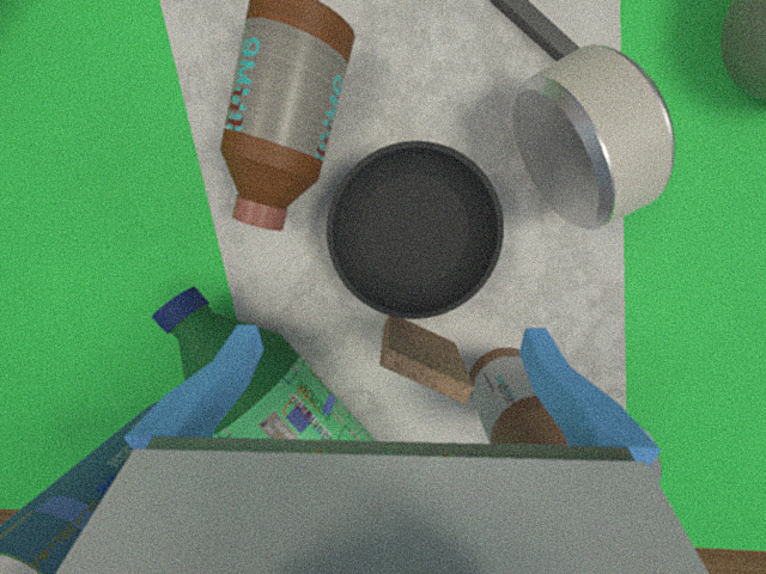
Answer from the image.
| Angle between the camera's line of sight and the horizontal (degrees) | 77 deg |
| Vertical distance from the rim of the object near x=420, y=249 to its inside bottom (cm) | 2.3 cm |
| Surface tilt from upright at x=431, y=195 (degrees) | 90 deg |
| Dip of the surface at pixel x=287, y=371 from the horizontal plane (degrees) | 69 deg |
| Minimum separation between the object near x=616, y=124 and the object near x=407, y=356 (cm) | 10.1 cm |
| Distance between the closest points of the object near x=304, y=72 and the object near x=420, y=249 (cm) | 1.2 cm |
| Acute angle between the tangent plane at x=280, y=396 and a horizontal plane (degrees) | 45 deg |
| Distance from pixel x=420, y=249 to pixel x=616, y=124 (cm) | 12.3 cm |
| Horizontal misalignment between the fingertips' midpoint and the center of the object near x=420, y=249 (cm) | 3.9 cm |
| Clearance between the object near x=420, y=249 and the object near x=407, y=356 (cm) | 0.6 cm |
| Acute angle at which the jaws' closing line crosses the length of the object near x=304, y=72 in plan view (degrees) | 72 deg |
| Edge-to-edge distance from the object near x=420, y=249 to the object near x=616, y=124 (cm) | 2.8 cm |
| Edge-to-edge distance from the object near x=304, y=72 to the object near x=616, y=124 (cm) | 9.2 cm |
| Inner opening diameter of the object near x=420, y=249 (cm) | 9.7 cm |
